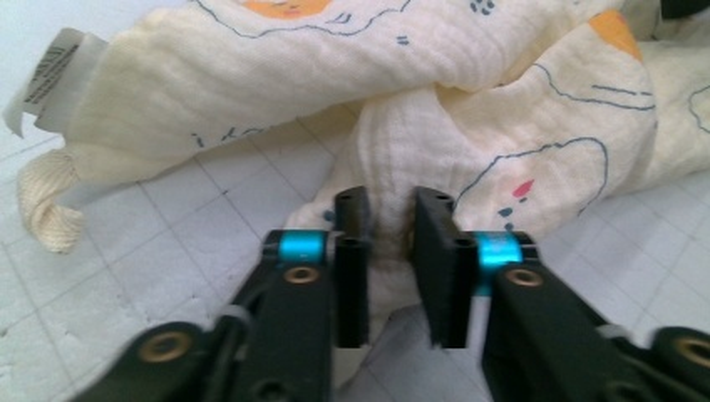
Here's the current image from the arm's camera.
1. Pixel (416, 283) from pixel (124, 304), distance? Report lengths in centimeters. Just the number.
8.2
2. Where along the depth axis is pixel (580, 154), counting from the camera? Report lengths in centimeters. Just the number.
10.8
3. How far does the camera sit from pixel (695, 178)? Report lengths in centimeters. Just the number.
14.8
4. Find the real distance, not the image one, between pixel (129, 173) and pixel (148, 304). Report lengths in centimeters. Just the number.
4.1
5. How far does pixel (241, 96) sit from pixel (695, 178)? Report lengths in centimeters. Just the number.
17.8
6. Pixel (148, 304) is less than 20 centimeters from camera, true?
yes
